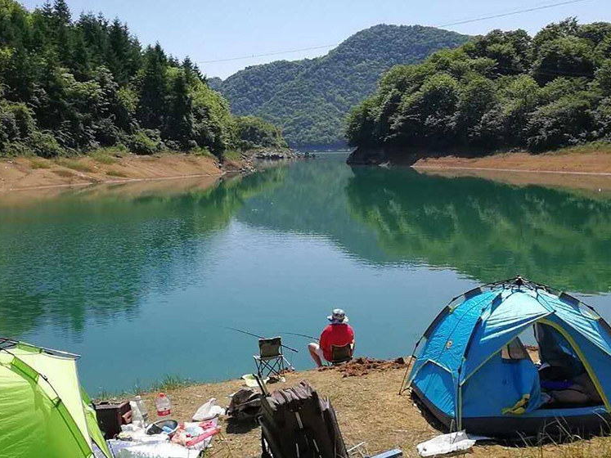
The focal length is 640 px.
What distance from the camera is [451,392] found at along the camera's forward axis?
25.1ft

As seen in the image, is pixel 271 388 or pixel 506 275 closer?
pixel 271 388

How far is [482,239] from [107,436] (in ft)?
69.2

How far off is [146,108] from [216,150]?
34.4ft

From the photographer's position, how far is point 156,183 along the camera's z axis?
5661 cm

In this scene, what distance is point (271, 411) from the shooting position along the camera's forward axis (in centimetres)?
580

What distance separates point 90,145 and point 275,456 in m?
58.2

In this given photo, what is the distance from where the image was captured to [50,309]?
1519 centimetres

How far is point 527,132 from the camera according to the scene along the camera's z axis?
63871 mm

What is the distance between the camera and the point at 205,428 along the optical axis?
294 inches

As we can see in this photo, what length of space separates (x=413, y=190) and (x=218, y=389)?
41.0 meters

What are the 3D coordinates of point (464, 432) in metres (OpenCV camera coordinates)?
(1.73, 2.22, 7.08)

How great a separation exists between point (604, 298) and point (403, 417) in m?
10.3

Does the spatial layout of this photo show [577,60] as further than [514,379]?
Yes

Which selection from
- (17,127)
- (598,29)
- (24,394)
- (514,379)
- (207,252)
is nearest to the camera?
(24,394)

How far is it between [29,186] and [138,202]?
1200 centimetres

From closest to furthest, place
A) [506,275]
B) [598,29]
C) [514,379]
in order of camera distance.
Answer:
[514,379] → [506,275] → [598,29]

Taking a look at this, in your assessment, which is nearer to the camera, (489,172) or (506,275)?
(506,275)

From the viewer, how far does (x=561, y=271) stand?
765 inches

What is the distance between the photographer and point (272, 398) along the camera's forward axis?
586 cm

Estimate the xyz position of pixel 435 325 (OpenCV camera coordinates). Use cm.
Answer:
(179, 132, 890)

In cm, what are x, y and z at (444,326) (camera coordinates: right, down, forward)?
(185, 130, 864)

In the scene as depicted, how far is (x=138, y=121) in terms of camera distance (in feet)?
228
